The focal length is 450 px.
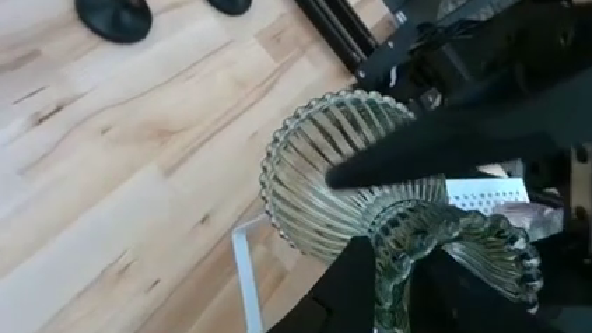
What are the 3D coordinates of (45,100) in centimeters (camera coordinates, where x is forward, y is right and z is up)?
(41.2, -21.0, 5.6)

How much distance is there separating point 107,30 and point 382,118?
1.306ft

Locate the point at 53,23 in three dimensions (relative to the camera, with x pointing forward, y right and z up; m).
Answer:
(0.439, -0.216, 0.129)

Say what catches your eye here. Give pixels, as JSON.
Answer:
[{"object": "pale ribbed candle stick holder", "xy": [304, 189]}]

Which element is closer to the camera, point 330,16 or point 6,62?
point 6,62

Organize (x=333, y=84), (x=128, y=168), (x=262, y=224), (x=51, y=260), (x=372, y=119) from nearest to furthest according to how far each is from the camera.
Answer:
(x=372, y=119) → (x=51, y=260) → (x=128, y=168) → (x=262, y=224) → (x=333, y=84)

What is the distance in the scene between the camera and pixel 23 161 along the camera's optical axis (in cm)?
38.5

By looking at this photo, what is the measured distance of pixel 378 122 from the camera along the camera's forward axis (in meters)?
0.14

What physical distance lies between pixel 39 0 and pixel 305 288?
377 millimetres

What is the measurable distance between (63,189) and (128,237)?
0.06 m

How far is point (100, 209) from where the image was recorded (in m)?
0.41

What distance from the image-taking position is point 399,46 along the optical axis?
0.69 m

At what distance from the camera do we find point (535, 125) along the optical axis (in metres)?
0.11

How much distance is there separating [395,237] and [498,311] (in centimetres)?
4.8

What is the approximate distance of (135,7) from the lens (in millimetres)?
481

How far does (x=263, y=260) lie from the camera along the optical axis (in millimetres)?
482

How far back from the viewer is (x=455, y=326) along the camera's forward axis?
63mm
